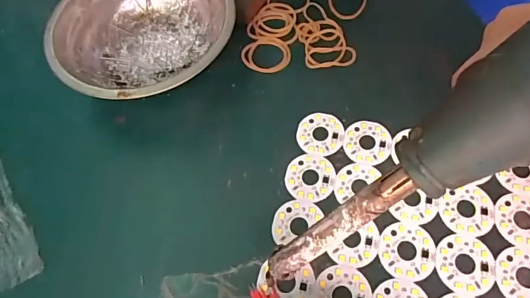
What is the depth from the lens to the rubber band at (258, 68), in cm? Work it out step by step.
Edge pixels: (240, 55), (291, 55)
True span across the line of sight ~ 3.8 cm
Span in the image = 291 - 240 = 51 px
Focal length ~ 410 px
Depth = focal length * true span / span in the image = 410 * 3.8 / 51 = 30.5 cm
